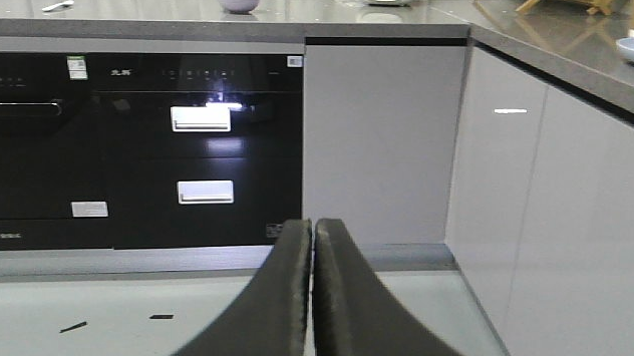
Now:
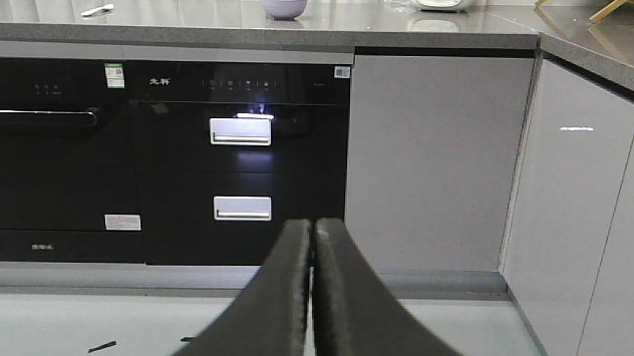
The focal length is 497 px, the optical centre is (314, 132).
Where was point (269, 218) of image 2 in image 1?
[231, 200]
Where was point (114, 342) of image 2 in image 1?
[85, 322]
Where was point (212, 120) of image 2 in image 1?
[173, 109]
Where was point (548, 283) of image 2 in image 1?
[482, 245]
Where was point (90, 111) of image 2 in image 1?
[54, 102]
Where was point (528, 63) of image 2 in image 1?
[461, 51]
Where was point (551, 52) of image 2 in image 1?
[480, 40]
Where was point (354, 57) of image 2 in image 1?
[305, 47]
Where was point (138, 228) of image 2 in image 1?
[105, 214]
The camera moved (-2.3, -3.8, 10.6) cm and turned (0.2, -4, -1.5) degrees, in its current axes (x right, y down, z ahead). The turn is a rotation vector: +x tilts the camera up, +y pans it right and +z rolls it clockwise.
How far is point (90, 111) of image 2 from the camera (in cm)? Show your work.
Same point in image 1: (54, 102)
Lens distortion: small
With the camera's turn undone = (54, 102) rotated by (-0.2, 4, 1.5) degrees = (98, 99)
Disparity in y = 99 − 111 = -12 px
Pixels from centre = 99 − 132 = -33 px
Depth = (focal length × move down − pixels from centre × move ahead) ÷ disparity = (497 × (-3.8) − (-33) × 10.6) ÷ (-12) = (-1888.6 − (-349.8)) ÷ (-12) = -1538.8 ÷ (-12) = 128.2 cm
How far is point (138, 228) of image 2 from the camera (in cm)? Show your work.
Same point in image 1: (105, 214)
Lens distortion: small
With the camera's turn undone = (105, 214) rotated by (-0.2, 4, 1.5) degrees = (143, 209)
Disparity in y = 209 − 228 = -19 px
Pixels from centre = 209 − 132 = 77 px
Depth = (focal length × move down − pixels from centre × move ahead) ÷ disparity = (497 × (-3.8) − 77 × 10.6) ÷ (-19) = (-1888.6 − 816.2) ÷ (-19) = -2704.8 ÷ (-19) = 142.4 cm
